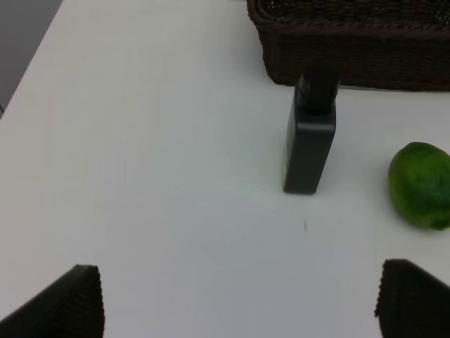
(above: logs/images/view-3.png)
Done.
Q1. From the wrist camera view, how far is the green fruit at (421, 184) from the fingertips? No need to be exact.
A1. Distance is 308mm.

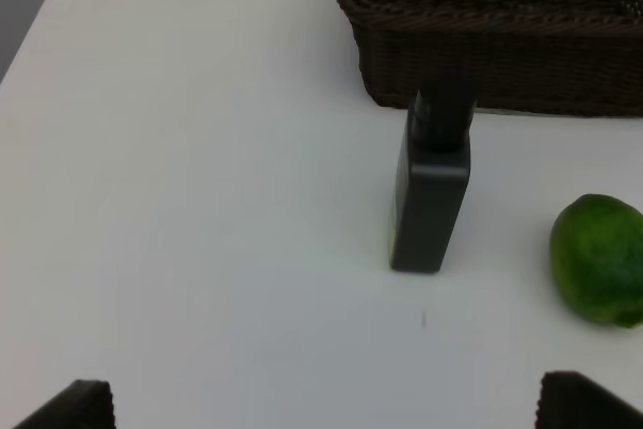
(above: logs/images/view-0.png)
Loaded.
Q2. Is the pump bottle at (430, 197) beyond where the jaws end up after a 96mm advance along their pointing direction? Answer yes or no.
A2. Yes

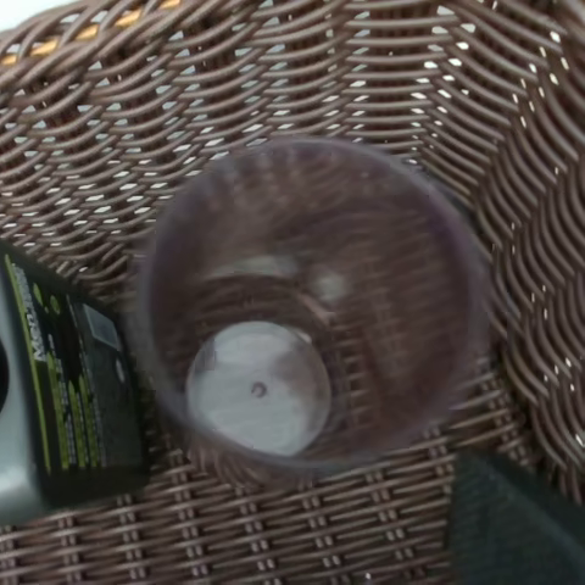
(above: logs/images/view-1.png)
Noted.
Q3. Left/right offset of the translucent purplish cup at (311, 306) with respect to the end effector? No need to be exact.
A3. From here, 35mm to the right.

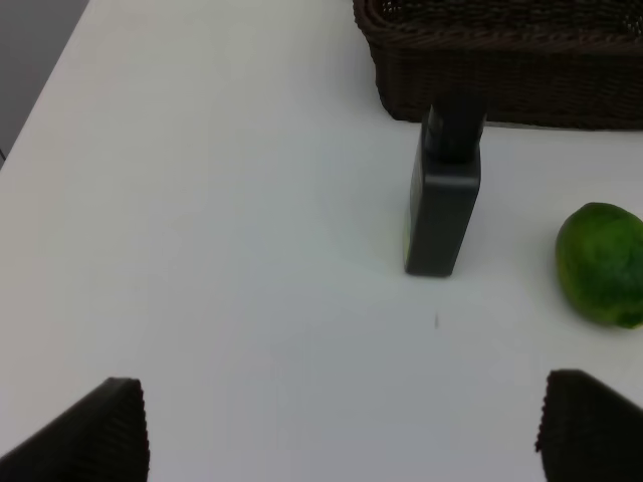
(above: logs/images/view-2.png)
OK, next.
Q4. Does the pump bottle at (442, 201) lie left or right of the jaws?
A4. Hmm, right.

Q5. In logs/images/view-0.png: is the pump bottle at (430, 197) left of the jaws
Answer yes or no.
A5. No

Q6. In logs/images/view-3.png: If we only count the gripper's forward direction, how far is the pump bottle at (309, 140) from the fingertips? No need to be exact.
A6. 237mm from the fingertips.

